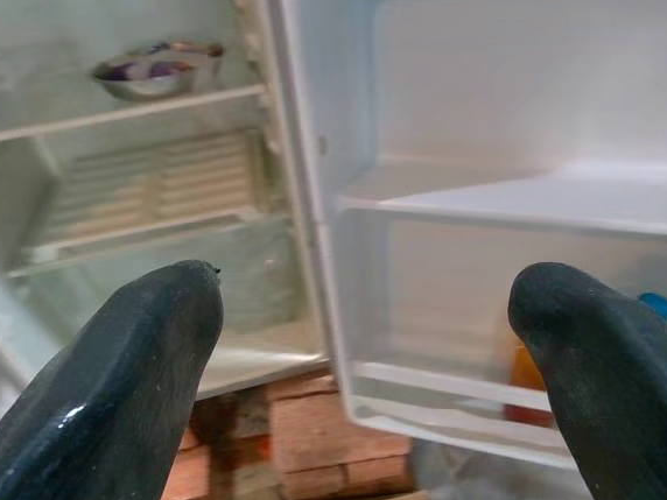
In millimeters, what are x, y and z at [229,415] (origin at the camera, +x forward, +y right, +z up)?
(929, -204, -324)

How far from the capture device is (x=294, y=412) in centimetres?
73.2

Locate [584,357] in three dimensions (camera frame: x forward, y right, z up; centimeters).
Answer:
(7.8, 4.2, -1.8)

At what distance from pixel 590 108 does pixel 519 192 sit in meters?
0.080

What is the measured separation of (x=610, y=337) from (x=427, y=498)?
798 mm

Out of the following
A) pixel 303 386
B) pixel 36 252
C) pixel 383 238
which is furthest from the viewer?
pixel 303 386

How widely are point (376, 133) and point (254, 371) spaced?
0.461 m

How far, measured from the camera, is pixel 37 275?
0.632m

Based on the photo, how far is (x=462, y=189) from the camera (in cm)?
39.2

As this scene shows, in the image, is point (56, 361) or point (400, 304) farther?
point (400, 304)

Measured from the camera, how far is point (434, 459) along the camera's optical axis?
0.831 meters

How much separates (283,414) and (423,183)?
0.475 metres

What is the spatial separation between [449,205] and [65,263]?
50.5 cm

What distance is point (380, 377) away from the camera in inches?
21.01

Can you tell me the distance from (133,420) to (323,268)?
0.379 metres

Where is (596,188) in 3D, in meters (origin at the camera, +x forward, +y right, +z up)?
(0.373, 0.208, 0.049)

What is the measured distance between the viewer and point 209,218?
634 mm

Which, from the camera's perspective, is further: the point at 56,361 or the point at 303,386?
the point at 303,386

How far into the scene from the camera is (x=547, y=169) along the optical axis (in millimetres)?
395

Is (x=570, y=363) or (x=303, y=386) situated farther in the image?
(x=303, y=386)

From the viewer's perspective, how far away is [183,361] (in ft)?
0.266

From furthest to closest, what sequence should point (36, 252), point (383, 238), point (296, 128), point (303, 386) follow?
point (303, 386)
point (36, 252)
point (383, 238)
point (296, 128)

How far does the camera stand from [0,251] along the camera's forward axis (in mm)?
613
